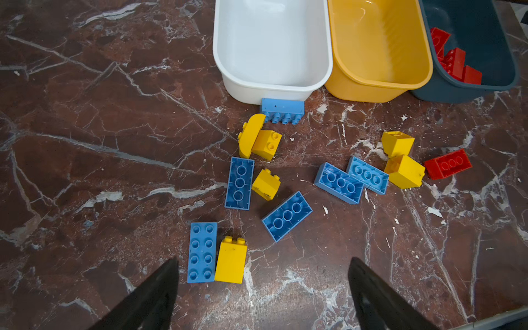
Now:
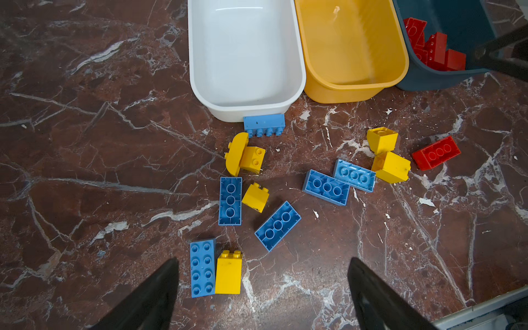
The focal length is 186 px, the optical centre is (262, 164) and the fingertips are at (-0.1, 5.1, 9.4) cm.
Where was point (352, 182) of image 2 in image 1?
[365, 182]
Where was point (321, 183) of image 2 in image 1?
[335, 178]
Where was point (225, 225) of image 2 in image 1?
[231, 208]
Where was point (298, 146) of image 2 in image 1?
[313, 138]
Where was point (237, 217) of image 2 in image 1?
[245, 201]
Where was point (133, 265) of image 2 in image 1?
[124, 241]
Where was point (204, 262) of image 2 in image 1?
[205, 246]
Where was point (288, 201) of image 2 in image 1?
[300, 191]
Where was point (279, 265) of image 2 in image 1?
[283, 258]
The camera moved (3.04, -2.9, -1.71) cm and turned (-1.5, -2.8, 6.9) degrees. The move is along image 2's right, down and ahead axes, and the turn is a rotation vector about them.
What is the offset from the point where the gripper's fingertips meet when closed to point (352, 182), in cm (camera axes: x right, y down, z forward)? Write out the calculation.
Match in image 1: (365, 182)
Lens distortion: small
Without the rotation = (365, 182) rotated by (1.5, 2.8, -6.9) degrees = (378, 164)
Parallax in x = 378 - 352 = 26 px
Pixels from centre = 378 - 262 = 116 px
Depth = (focal length * move right - pixels from centre * move ahead) / parallax = (186 * 3.04 - 116 * (-1.71)) / 26 = (565.44 - (-198.36)) / 26 = 763.8 / 26 = 29.4 cm
Right of the camera = (x - centre x) * depth / focal length = (352 - 262) * 29.4 / 186 = 14.2 cm
Down from the camera = (y - centre y) * depth / focal length = (182 - 164) * 29.4 / 186 = 2.8 cm
Offset = (right, down, depth) - fingertips = (14.2, 2.8, 29.4) - (-0.1, 5.1, 9.4) = (14.3, -2.3, 20.0) cm
Would the fingertips close on that exact spot? no
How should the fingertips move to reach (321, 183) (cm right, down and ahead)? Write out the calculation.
Match in image 1: (335, 178)
Lens distortion: small
Without the rotation = (335, 178) rotated by (1.5, 2.8, -6.9) degrees = (346, 164)
Parallax in x = 346 - 321 = 25 px
Pixels from centre = 346 - 262 = 84 px
Depth = (focal length * move right - pixels from centre * move ahead) / parallax = (186 * 3.04 - 84 * (-1.71)) / 25 = (565.44 - (-143.64)) / 25 = 709.08 / 25 = 28.4 cm
Right of the camera: about 8.9 cm
Down from the camera: about 2.7 cm
Offset = (right, down, depth) - fingertips = (8.9, 2.7, 28.4) - (-0.1, 5.1, 9.4) = (9.0, -2.4, 19.0) cm
Would the fingertips close on that exact spot? no
